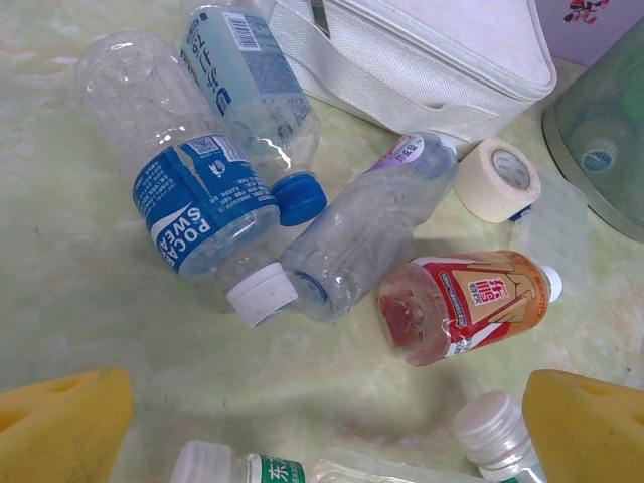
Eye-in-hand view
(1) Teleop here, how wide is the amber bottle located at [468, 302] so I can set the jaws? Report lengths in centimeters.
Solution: My estimate is 5.4 centimetres.
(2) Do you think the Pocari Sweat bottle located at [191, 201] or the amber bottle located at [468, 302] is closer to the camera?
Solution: The Pocari Sweat bottle is in front.
